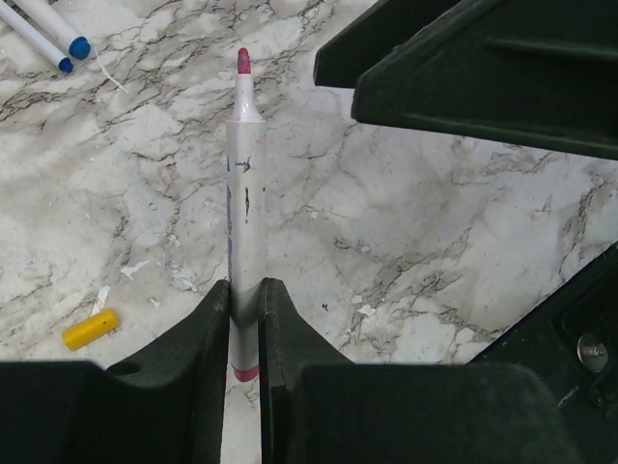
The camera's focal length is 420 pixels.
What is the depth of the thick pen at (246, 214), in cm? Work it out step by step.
True span ~ 1.2 cm
Endpoints: (227, 215), (264, 214)
Span in the image = sqrt((264 - 227)**2 + (215 - 214)**2) = 37 px
Distance from the camera = focal length * true span / span in the image = 420 * 1.2 / 37 = 13.6 cm
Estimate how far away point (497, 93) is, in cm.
11.2
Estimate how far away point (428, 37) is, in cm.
10.5
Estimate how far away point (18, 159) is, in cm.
26.1
